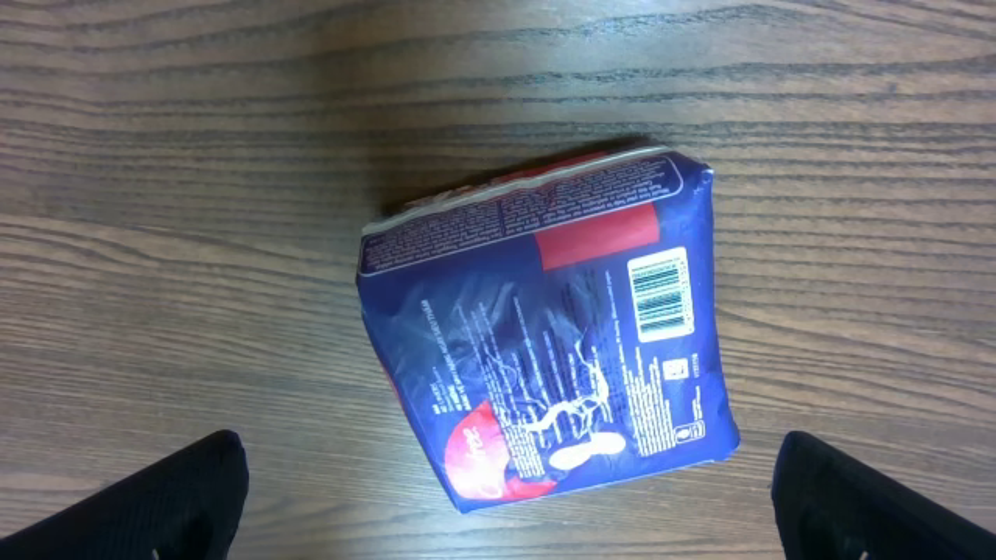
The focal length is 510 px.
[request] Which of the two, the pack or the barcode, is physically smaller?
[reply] The barcode.
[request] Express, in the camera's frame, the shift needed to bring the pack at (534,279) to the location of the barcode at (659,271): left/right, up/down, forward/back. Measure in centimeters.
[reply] Right by 3.9cm, then up by 0.2cm, then back by 0.0cm.
